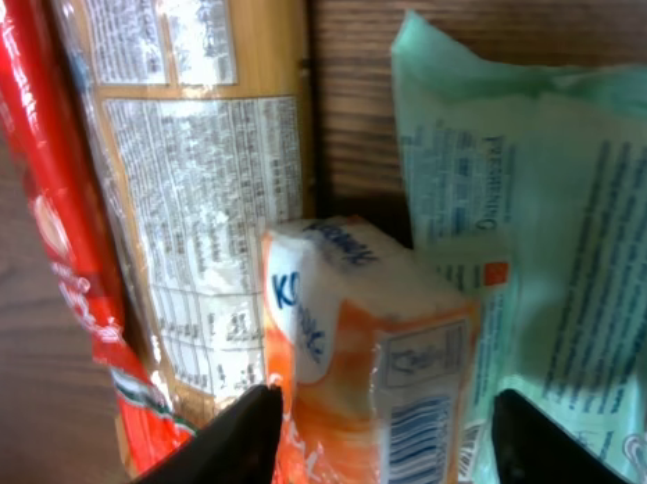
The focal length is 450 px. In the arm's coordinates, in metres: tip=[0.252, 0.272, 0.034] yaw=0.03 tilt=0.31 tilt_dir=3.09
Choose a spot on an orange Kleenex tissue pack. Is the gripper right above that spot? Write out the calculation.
Orange Kleenex tissue pack: pixel (371, 325)
Where the gripper would land: (386, 410)
Error right in the image: about 0.000 m
Error up in the image: about 0.026 m
Image right, in the arm's axes = (cos(yaw), sin(yaw)) = (cos(0.03), sin(0.03)) = (1.000, 0.030)
Image up, in the arm's axes = (-sin(yaw), cos(yaw)) = (-0.030, 1.000)
Move = error right * image right + error up * image up = 0.000 * (1.000, 0.030) + 0.026 * (-0.030, 1.000) = (-0.001, 0.026) m
New position = tip + move = (0.252, 0.272) + (-0.001, 0.026) = (0.251, 0.298) m
Distance to move = sqrt((-0.001)^2 + 0.026^2) = 0.026 m
Lined up (within 0.02 m)? 0.026 >= 0.02, so no
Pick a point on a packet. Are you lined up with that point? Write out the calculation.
Packet: pixel (633, 179)
Where the gripper would land: (386, 410)
Error right in the image: about 0.040 m
Error up in the image: about 0.049 m
Image right, in the arm's axes = (cos(yaw), sin(yaw)) = (cos(0.03), sin(0.03)) = (1.000, 0.030)
Image up, in the arm's axes = (-sin(yaw), cos(yaw)) = (-0.030, 1.000)
Move = error right * image right + error up * image up = 0.040 * (1.000, 0.030) + 0.049 * (-0.030, 1.000) = (0.039, 0.050) m
New position = tip + move = (0.252, 0.272) + (0.039, 0.050) = (0.291, 0.322) m
Distance to move = sqrt(0.039^2 + 0.050^2) = 0.063 m
Lined up (within 0.02 m)? 0.063 >= 0.02, so no
